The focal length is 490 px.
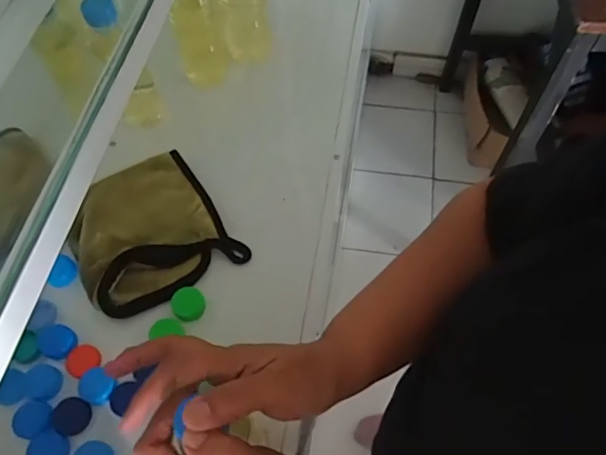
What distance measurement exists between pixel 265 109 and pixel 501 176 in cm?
68.5

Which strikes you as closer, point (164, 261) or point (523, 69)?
point (164, 261)

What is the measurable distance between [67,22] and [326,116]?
0.631 metres

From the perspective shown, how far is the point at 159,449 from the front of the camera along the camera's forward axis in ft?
0.982

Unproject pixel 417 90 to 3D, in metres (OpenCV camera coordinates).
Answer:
(0.381, -0.454, 1.633)

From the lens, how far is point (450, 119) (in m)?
1.585

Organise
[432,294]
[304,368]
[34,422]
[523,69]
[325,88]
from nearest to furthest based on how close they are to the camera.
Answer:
[304,368]
[432,294]
[34,422]
[325,88]
[523,69]

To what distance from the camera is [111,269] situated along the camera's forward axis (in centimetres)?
48.6

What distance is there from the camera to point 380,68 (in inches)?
65.15

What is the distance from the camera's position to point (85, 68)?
55.1cm

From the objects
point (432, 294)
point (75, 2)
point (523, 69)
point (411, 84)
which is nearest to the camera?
point (432, 294)

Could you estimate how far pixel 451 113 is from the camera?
62.63 inches

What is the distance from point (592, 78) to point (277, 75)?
0.788 metres

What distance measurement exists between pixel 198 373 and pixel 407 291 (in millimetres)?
167

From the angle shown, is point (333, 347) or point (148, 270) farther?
point (148, 270)

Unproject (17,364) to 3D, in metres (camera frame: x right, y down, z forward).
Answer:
(-0.271, 0.130, 0.467)

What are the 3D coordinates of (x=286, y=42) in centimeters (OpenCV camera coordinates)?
(-3.1, -35.0, 93.0)

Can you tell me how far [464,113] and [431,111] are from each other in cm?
10.2

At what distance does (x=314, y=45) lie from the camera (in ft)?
3.117

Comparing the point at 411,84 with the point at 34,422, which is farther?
the point at 411,84

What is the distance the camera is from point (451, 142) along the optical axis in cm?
155.9

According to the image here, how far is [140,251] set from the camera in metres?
0.494

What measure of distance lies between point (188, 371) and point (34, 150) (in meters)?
0.396
